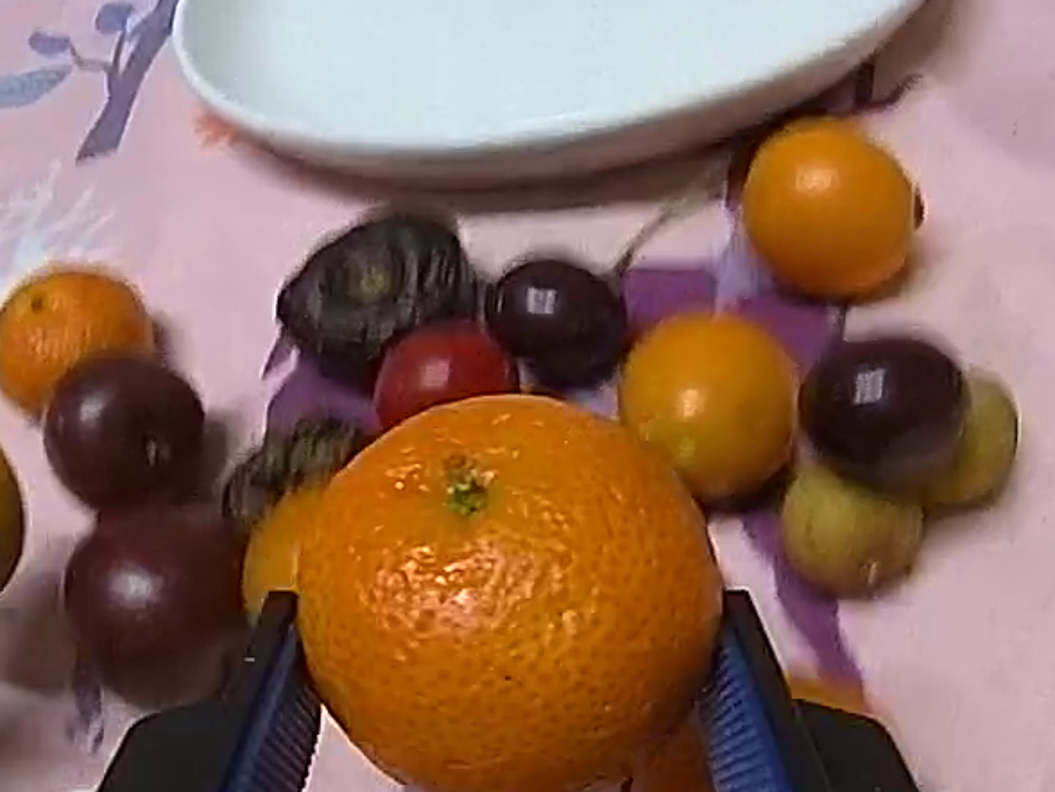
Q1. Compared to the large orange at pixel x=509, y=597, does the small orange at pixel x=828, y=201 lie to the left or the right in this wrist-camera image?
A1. right

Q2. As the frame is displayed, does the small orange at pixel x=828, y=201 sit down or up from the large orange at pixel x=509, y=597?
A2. up

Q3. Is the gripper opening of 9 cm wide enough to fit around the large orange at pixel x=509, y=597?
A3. yes

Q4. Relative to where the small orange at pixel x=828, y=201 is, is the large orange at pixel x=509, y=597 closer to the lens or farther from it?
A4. closer

